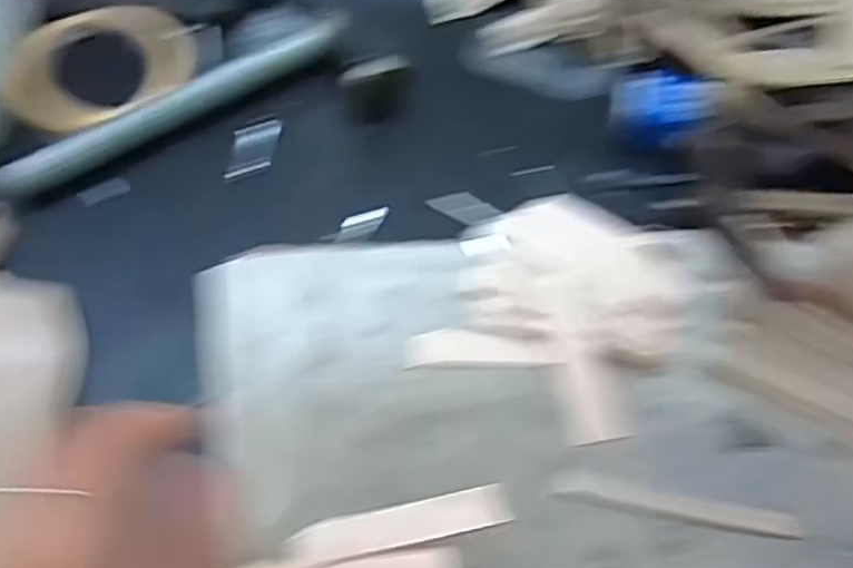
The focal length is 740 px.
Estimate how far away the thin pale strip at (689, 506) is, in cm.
33.4
